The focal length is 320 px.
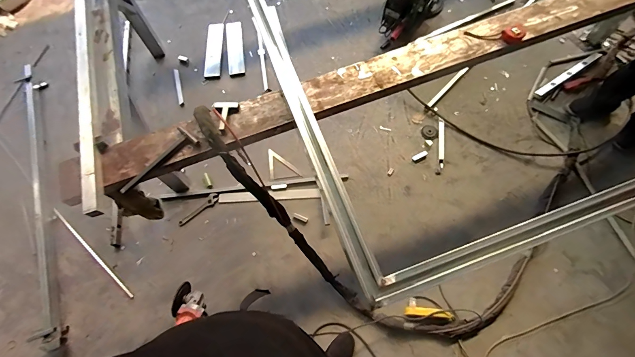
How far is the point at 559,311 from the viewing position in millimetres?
1379

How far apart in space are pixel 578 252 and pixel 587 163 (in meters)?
0.491

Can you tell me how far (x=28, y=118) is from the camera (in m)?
1.953

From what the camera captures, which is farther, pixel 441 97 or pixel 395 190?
pixel 441 97

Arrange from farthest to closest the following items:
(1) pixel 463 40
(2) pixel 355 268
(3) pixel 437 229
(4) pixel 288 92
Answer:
1. (3) pixel 437 229
2. (1) pixel 463 40
3. (4) pixel 288 92
4. (2) pixel 355 268

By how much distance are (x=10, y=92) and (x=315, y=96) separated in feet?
6.803

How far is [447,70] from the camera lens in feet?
3.716

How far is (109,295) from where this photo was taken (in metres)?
1.470

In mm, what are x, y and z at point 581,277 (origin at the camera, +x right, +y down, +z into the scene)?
(1168, 438, 1398)

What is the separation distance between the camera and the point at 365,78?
111.0 centimetres

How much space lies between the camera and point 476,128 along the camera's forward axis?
1748 mm

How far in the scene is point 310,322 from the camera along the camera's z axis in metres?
1.403

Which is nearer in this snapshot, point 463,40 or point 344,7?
point 463,40

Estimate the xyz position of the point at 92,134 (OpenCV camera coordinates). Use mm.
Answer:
(-716, -140, 1009)

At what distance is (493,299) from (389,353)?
0.520 meters

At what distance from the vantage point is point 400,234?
1520 mm

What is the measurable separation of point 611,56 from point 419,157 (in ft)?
4.324

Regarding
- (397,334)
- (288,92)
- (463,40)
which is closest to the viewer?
(288,92)

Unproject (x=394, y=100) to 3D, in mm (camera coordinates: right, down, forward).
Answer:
(451, -458, 1850)

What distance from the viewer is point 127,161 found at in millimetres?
1024

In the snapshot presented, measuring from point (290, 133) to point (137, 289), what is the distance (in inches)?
41.48

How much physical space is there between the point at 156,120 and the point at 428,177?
158.8 centimetres

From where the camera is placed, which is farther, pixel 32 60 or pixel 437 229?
pixel 32 60
